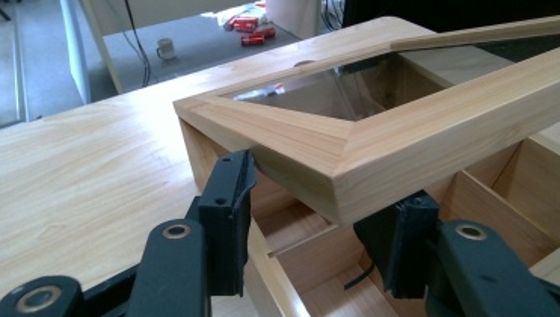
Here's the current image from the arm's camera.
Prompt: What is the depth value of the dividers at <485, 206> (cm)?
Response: 20.7 centimetres

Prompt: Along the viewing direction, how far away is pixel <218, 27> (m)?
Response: 2.280 metres

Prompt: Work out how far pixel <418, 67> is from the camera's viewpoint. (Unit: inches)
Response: 12.1 inches

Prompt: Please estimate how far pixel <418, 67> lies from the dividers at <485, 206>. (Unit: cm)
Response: 15.2 centimetres

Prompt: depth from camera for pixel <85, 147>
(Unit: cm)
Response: 35.1 centimetres

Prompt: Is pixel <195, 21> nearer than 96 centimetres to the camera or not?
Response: no

